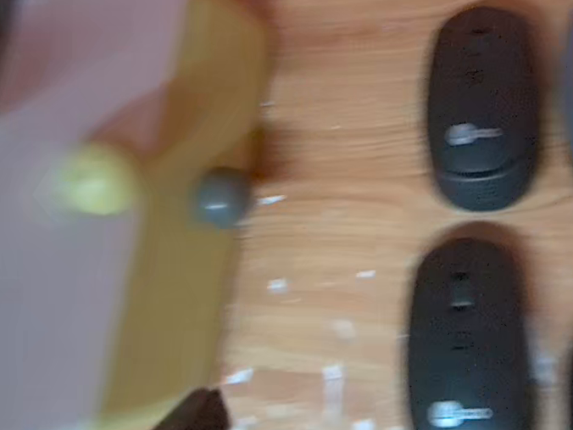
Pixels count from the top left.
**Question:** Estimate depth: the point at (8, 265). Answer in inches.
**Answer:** Roughly 9.4 inches.

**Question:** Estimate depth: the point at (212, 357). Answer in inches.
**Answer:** Roughly 13.3 inches.

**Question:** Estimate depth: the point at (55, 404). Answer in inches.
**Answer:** Roughly 10.2 inches.

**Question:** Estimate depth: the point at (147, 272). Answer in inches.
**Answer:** Roughly 11.5 inches.

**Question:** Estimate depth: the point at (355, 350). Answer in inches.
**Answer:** Roughly 12.0 inches.

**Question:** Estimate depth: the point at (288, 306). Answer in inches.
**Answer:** Roughly 12.8 inches.

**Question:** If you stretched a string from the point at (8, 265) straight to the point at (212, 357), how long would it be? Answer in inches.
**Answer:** Roughly 4.9 inches.

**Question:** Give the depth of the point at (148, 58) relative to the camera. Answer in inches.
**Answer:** Roughly 10.9 inches.

